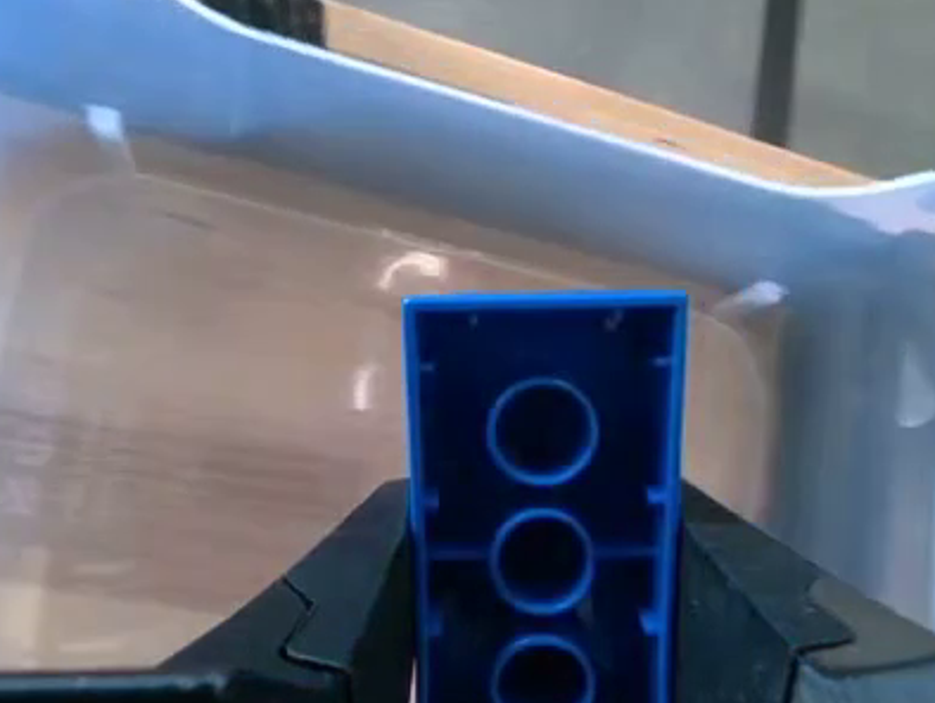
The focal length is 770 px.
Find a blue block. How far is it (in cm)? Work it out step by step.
Pixel: (542, 369)
Opposite edges: (416, 550), (672, 548)
Span in the image = √((672 − 416)² + (550 − 548)²) = 256 px
Real span ≈ 2.9 cm
Distance = focal length × real span / span in the image = 770 × 2.9 / 256 = 8.7 cm
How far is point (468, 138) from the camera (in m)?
0.137
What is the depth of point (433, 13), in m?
1.104
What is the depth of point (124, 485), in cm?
15.5
